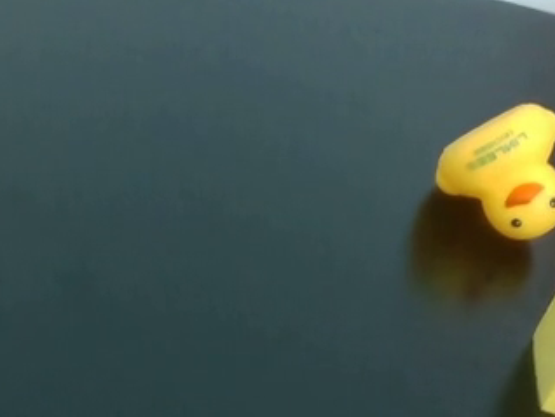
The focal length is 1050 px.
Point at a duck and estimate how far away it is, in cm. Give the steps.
Position in the image: (498, 163)
Endpoints: (483, 210), (554, 113)
Size in pixels = √((554 − 483)² + (210 − 113)²) = 120 px
True size ≈ 4.4 cm
Distance from the camera = focal length × true size ÷ size in pixels = 1050 × 4.4 ÷ 120 = 38.5 cm
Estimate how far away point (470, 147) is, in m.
0.397
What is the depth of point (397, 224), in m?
0.398
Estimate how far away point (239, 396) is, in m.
0.307
